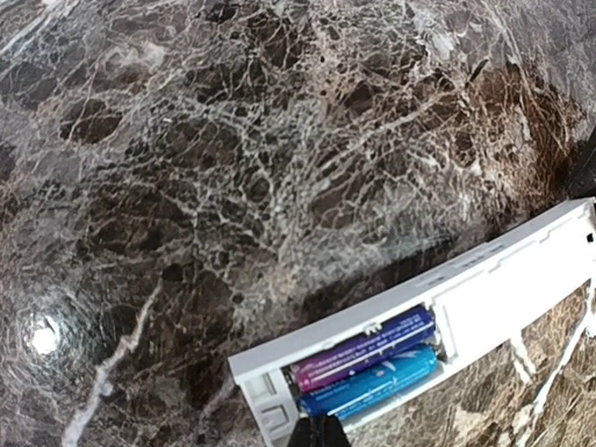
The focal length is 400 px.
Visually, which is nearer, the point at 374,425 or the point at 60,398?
the point at 60,398

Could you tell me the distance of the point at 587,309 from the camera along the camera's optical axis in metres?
0.157

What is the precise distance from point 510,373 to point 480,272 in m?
0.065

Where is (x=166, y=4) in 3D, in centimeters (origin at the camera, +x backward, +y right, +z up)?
(-11.6, -4.5, 7.4)

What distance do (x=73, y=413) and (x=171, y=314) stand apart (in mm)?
48

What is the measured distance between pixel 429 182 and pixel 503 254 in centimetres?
3.7

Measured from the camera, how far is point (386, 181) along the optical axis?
5.18 inches

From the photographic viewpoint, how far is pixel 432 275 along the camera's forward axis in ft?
0.387

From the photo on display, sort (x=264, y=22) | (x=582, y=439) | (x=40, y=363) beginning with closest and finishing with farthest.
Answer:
1. (x=40, y=363)
2. (x=264, y=22)
3. (x=582, y=439)

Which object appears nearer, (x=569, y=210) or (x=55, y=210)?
(x=55, y=210)

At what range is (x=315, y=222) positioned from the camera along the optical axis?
125 mm

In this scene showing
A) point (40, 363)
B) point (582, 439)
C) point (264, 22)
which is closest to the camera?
point (40, 363)

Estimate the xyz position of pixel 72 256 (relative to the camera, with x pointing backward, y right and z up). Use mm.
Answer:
(-106, -67, -10)

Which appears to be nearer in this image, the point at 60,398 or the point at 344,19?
the point at 60,398

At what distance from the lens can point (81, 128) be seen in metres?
0.108

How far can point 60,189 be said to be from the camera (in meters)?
0.106

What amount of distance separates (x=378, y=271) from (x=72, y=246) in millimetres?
97

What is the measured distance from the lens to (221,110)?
0.391ft

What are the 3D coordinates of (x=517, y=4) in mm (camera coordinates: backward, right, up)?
(-157, 108, 109)

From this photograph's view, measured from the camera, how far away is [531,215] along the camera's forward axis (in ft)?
0.486

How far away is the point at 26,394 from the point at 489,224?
0.174 m

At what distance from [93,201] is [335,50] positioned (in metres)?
0.094

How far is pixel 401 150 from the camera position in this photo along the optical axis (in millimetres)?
134
